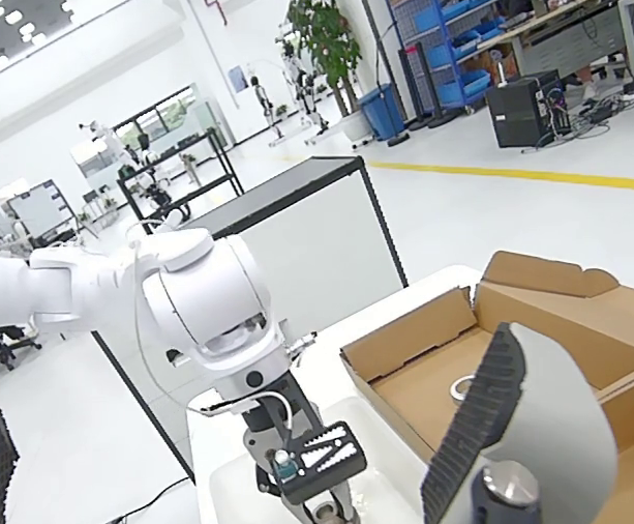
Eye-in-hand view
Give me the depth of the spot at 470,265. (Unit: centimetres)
Depth: 263 cm.
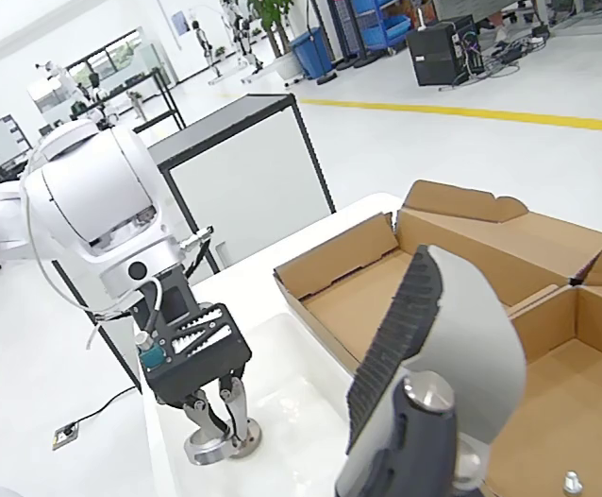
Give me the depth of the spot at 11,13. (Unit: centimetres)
Depth: 543 cm.
